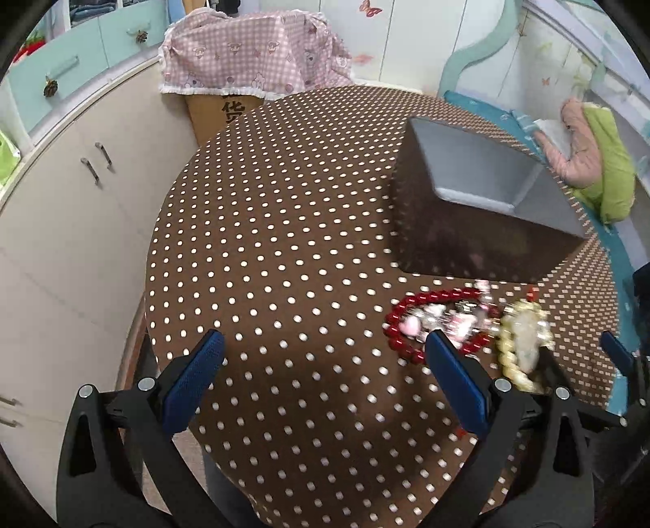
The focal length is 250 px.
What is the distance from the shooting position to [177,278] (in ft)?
0.50

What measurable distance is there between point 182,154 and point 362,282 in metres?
1.10

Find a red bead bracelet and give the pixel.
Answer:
(410, 325)

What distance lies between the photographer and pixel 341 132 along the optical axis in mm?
254

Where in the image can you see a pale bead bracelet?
(508, 358)

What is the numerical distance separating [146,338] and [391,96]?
4.098 ft

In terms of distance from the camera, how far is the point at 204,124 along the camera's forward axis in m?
0.87

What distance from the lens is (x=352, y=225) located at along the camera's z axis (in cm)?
18.2

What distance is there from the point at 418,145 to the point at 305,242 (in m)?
0.10

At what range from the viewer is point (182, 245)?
166mm

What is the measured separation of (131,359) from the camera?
75.9 centimetres

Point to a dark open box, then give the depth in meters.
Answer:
[479, 219], 0.112 meters

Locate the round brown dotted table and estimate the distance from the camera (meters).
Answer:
[264, 228], 0.178 meters

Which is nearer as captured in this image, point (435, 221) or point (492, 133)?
point (435, 221)

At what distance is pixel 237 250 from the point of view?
0.546 ft

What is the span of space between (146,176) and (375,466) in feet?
3.33

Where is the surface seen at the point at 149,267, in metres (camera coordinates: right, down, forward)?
(-0.134, 0.004, 0.155)

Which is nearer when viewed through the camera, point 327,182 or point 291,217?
point 291,217

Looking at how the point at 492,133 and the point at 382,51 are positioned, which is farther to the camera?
the point at 382,51

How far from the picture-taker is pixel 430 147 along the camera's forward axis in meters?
0.17

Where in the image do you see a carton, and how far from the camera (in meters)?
(207, 115), 0.831 meters

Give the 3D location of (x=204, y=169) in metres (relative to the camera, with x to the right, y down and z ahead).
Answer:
(-0.120, -0.093, 0.215)
